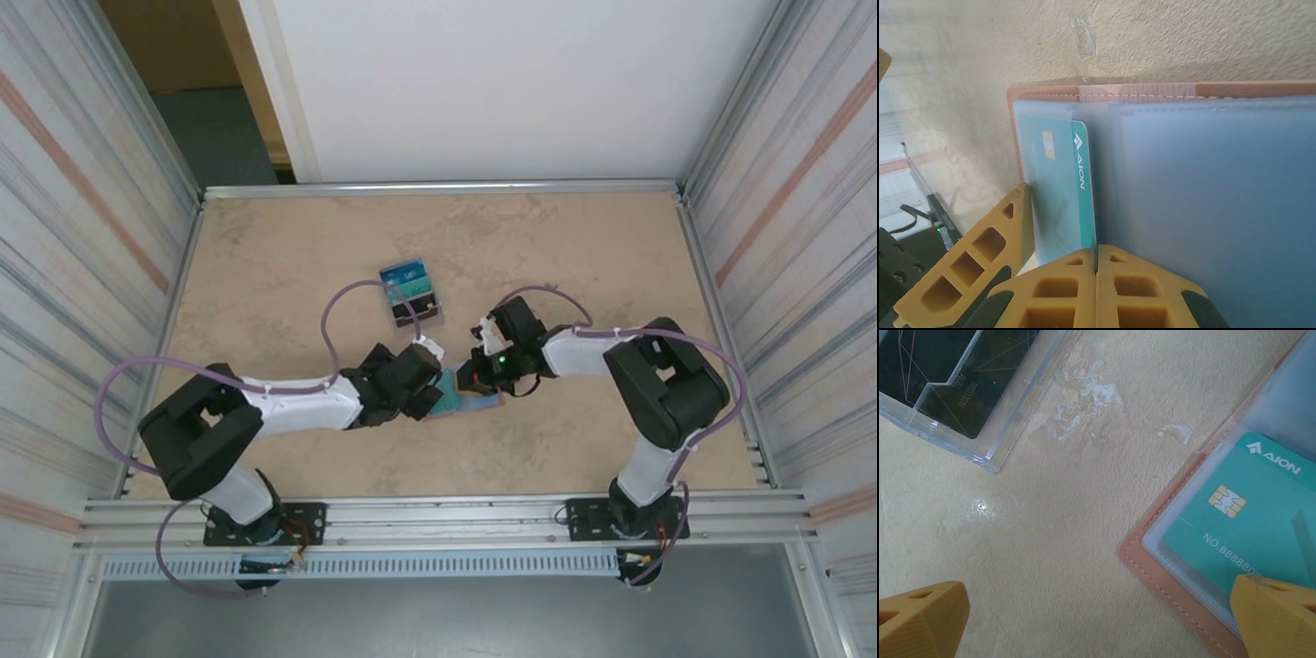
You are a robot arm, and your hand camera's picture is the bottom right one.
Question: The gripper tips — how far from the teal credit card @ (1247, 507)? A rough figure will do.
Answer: Around 0.06 metres, I'd say.

